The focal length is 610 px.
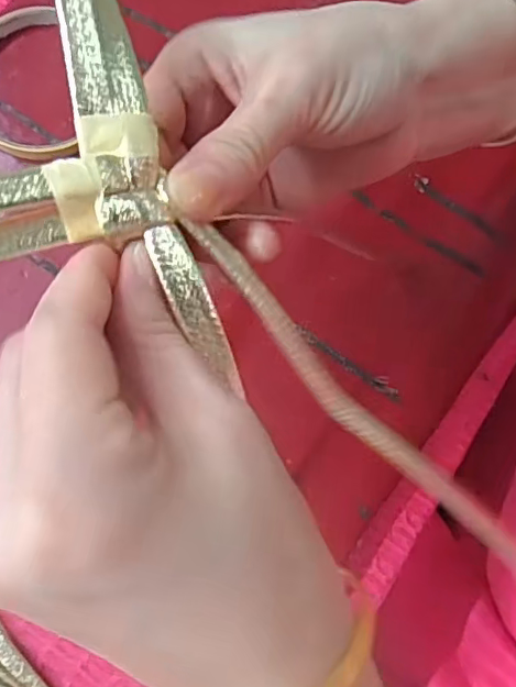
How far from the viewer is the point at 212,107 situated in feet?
0.577

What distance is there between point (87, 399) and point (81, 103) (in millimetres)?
72

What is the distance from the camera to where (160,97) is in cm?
17.0

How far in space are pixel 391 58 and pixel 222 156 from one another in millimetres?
57

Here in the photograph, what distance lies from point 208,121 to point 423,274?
16.6 cm

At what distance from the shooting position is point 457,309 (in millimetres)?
315

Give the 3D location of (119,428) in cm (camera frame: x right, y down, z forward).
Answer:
(-2.5, 1.5, 10.9)

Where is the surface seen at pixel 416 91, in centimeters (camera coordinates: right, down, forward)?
(4.5, -7.4, 17.9)

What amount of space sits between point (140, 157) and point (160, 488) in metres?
0.077

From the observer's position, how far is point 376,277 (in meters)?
0.305

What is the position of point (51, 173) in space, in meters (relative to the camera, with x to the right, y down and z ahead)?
(-0.046, -0.038, 0.130)

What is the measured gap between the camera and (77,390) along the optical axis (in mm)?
109

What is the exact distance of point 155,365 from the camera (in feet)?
0.438

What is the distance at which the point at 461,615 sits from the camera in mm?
410

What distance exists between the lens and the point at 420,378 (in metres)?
0.310

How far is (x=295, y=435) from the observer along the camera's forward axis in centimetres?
30.2
